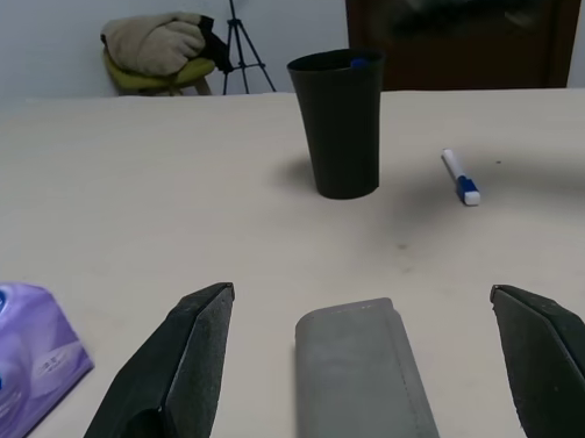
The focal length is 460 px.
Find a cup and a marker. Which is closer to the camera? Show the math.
Cup: pixel (339, 121), depth: about 37.0 cm
Marker: pixel (458, 176), depth: about 41.0 cm
Depths: 37.0 < 41.0
Answer: cup
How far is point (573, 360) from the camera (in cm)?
8.3
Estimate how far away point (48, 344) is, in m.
0.243
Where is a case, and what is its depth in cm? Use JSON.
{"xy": [364, 383], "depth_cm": 20.4}
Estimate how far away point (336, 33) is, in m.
2.247
